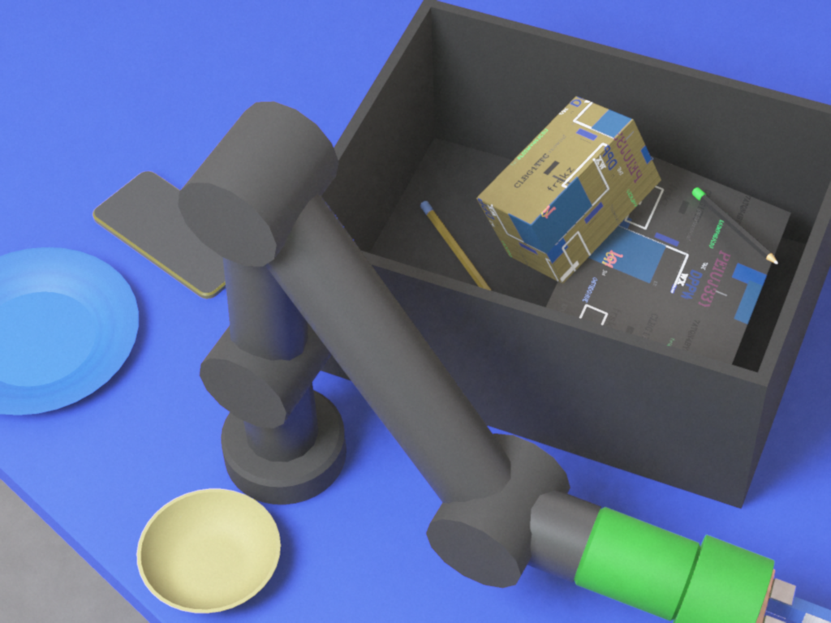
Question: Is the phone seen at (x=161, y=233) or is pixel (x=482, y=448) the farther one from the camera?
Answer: The phone seen at (x=161, y=233)

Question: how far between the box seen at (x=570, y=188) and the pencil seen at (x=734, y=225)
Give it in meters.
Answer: ~0.17m

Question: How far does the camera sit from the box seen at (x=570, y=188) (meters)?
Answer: ~1.48m

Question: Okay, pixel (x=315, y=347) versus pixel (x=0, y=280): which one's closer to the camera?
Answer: Pixel (x=315, y=347)

